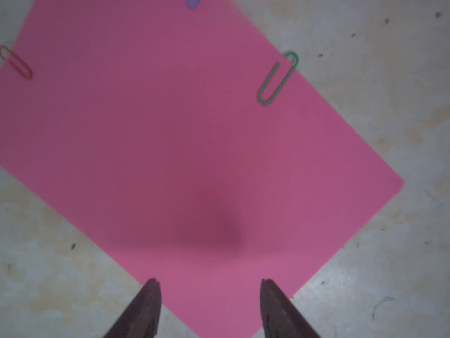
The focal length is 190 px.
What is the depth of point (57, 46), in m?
0.102
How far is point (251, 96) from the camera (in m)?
0.099
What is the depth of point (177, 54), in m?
0.098
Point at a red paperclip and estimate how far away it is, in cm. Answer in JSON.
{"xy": [14, 62], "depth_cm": 10.4}
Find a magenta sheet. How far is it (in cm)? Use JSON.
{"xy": [162, 131], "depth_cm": 10.4}
